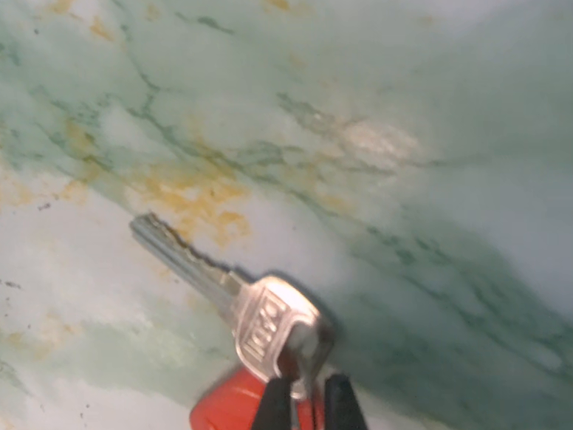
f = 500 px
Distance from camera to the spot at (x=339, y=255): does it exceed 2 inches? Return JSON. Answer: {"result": true}
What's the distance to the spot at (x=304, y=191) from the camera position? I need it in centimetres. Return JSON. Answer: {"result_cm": 9.1}
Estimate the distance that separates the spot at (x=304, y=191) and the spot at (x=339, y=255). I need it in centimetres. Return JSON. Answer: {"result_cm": 1.3}
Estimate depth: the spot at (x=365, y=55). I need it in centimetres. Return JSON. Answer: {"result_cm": 7.2}
